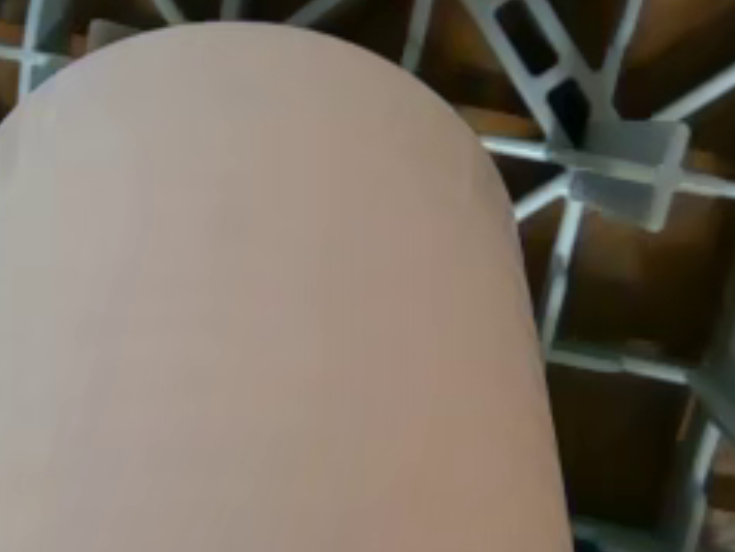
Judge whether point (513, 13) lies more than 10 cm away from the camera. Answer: Yes.
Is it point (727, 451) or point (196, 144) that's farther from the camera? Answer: point (727, 451)
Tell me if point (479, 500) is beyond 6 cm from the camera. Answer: Yes.
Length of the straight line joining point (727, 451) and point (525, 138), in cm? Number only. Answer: 8.1
